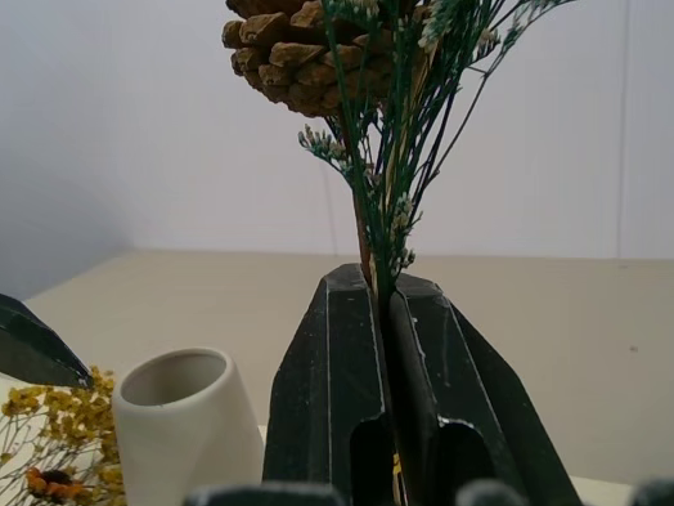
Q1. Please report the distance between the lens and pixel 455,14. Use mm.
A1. roughly 81 millimeters

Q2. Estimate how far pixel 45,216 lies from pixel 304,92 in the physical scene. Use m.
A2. roughly 1.026 meters

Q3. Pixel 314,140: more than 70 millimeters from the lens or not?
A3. yes

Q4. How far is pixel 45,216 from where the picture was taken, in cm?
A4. roughly 95.6 centimeters

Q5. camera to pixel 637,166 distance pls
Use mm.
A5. roughly 574 millimeters

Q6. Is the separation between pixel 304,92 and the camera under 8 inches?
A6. yes

